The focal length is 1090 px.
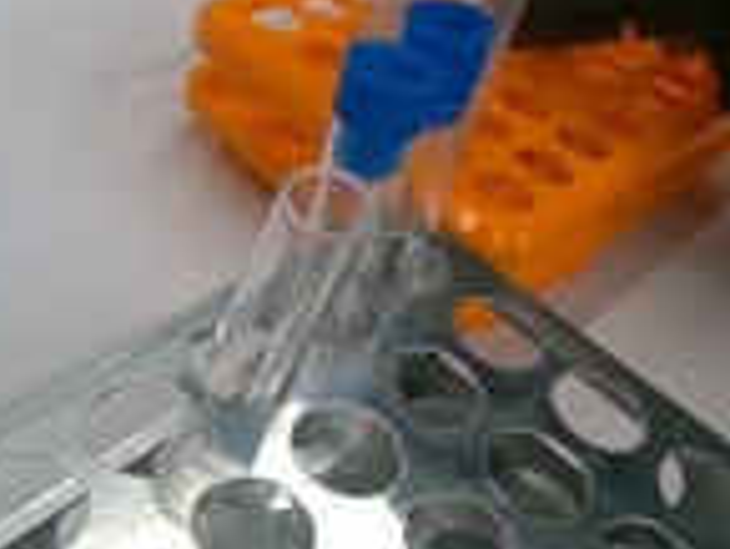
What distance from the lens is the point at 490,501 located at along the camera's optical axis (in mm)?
179

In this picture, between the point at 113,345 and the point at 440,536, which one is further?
the point at 113,345

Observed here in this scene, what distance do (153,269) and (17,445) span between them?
0.141 meters

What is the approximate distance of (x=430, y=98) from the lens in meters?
0.173

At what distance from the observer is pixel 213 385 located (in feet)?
0.591

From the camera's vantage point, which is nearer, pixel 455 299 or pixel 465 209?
pixel 455 299

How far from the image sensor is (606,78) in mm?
359

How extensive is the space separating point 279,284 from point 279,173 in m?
0.128

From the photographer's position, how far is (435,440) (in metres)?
0.186

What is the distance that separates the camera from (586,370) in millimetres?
211

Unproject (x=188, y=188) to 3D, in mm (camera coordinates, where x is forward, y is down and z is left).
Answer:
(328, -26, 53)

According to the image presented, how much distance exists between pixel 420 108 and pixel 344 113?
12 mm

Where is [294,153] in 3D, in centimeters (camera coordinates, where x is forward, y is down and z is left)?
(31.8, -3.6, 2.1)

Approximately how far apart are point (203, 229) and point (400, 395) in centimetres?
14.0

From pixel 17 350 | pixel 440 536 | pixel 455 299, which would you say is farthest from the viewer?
pixel 17 350

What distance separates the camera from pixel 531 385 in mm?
202

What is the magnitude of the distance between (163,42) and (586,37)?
14.8 cm

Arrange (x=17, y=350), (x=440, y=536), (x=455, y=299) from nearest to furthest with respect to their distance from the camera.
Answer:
(x=440, y=536)
(x=455, y=299)
(x=17, y=350)

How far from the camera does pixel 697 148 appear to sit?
1.202 feet

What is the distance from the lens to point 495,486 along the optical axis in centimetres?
18.2

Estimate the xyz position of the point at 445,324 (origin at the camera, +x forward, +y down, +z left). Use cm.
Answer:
(20.8, 0.9, -1.5)

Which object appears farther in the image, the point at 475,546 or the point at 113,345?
the point at 113,345

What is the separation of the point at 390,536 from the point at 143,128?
0.208 meters
